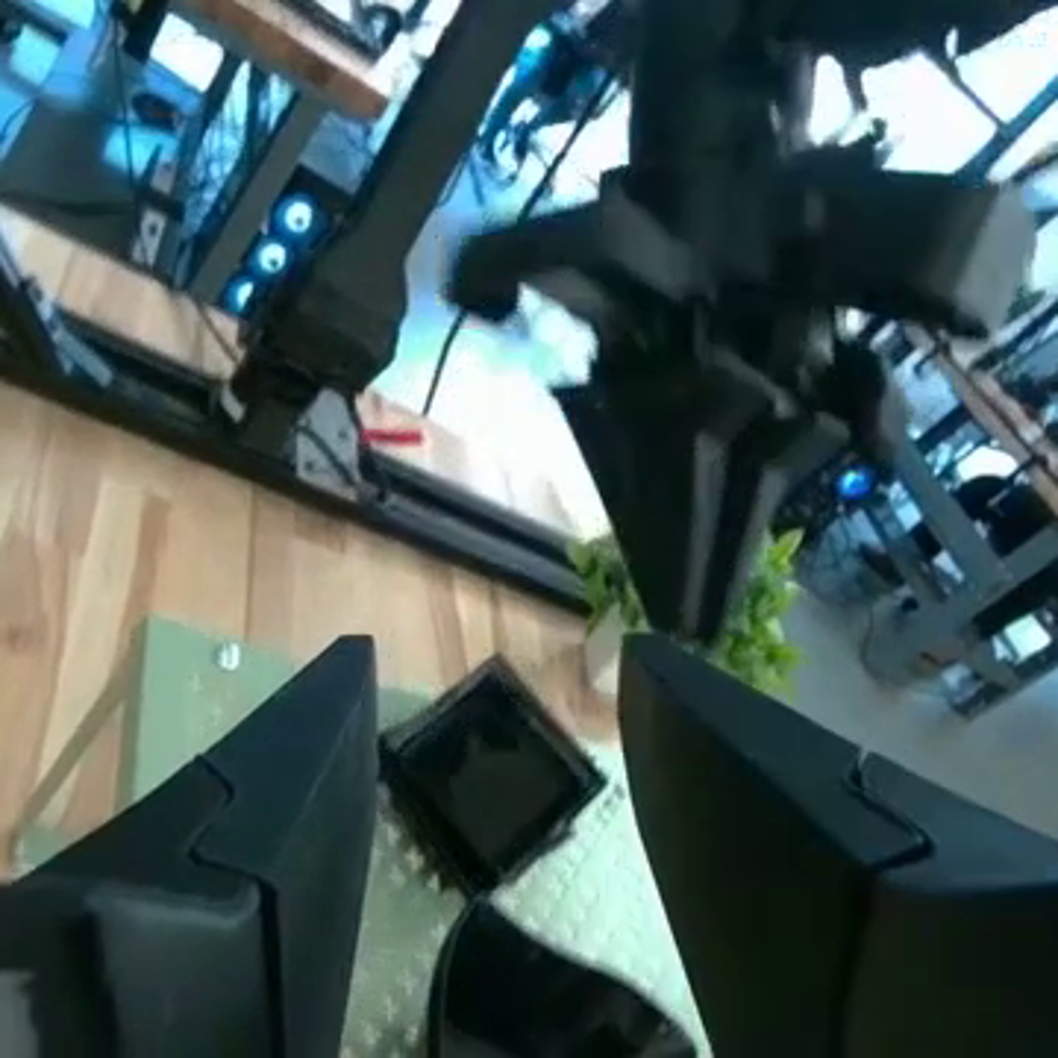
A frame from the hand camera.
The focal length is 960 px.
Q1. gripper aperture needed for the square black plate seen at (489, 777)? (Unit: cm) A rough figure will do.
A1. 6 centimeters

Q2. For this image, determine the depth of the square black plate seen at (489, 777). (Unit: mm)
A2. 328 millimeters

